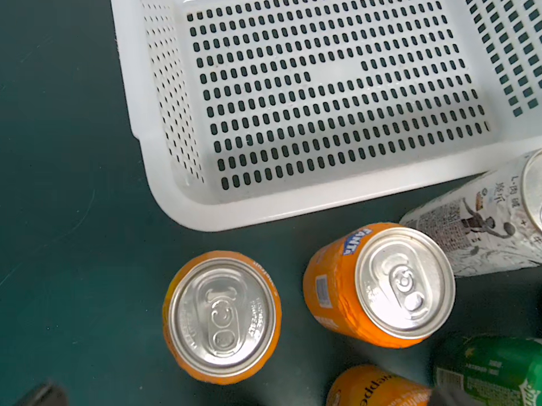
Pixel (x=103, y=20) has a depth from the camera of 35 centimeters.
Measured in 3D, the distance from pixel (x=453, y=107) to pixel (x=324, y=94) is 12 centimeters.
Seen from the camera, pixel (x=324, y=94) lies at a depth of 35 centimeters.
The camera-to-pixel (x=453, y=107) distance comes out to 36 centimeters.
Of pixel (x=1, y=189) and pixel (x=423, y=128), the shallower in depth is pixel (x=1, y=189).
